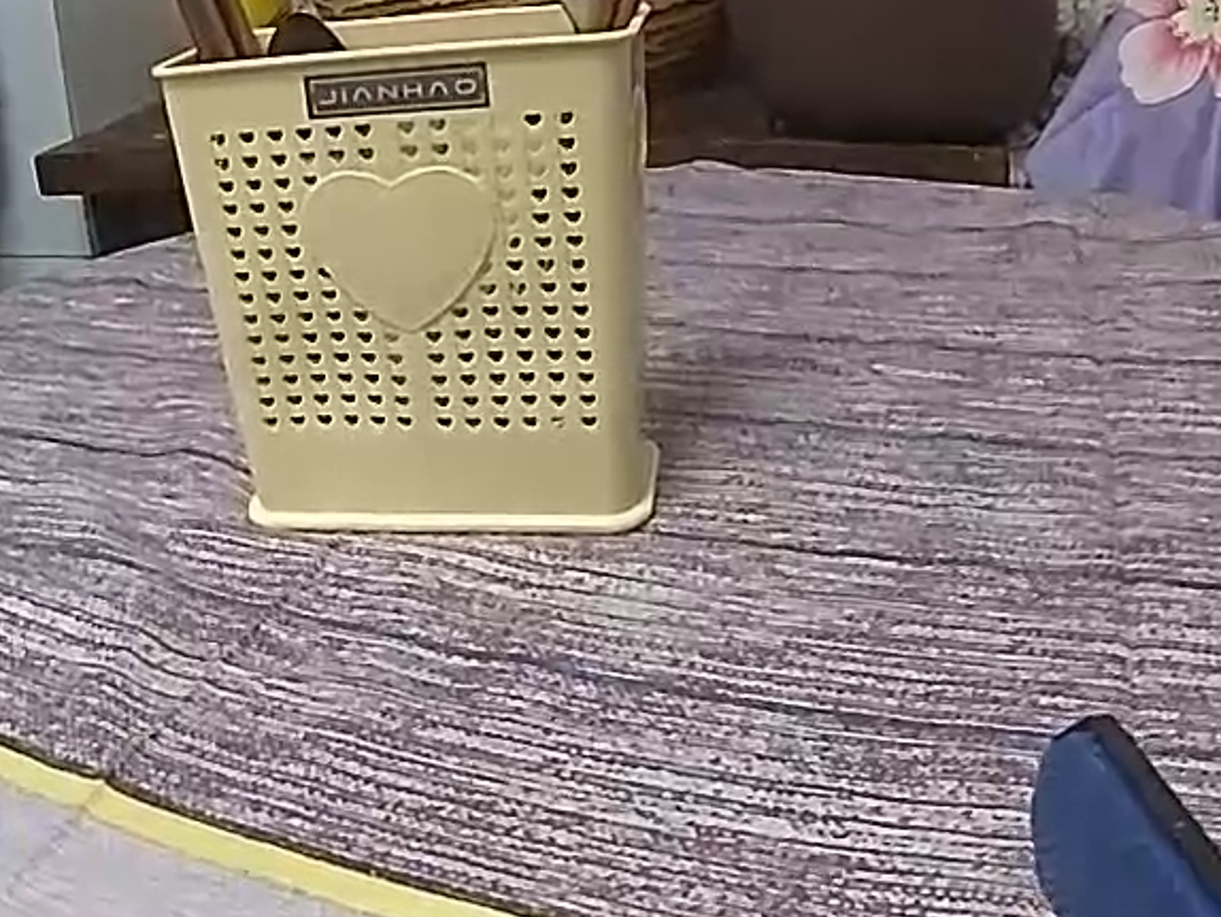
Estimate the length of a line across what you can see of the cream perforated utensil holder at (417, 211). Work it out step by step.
True size ≈ 13.1 cm
Opposite edges: (207, 279), (638, 266)
Apparent size = √((638 − 207)² + (279 − 266)²) = 431 px
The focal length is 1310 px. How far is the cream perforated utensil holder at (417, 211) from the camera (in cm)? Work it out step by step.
Distance = focal length × true size ÷ apparent size = 1310 × 13.1 ÷ 431 = 39.8 cm
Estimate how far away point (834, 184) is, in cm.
73.5
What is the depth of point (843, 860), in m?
0.262
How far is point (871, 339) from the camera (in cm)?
52.2
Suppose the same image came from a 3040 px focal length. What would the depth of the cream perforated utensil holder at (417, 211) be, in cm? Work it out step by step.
Distance = focal length × true size ÷ apparent size = 3040 × 13.1 ÷ 431 = 92.4 cm
